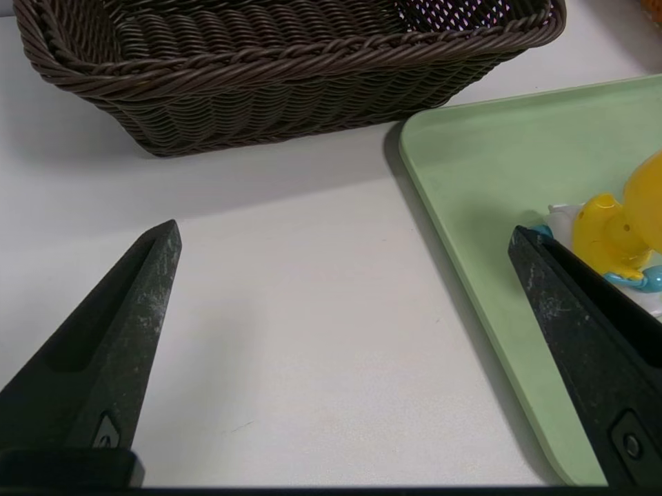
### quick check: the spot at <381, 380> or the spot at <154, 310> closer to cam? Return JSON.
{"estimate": "spot at <154, 310>"}

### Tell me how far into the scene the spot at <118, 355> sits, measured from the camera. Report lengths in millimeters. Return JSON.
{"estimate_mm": 80}

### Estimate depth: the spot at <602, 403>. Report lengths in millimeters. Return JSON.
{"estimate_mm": 87}

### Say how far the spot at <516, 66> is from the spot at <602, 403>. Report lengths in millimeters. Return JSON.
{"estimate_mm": 385}

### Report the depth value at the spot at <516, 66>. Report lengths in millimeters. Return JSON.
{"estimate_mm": 402}

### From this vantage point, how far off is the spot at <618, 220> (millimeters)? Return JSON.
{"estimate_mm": 247}

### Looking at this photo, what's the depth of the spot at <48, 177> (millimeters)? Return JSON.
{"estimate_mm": 275}

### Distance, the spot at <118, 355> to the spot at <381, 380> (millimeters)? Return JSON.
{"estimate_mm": 191}

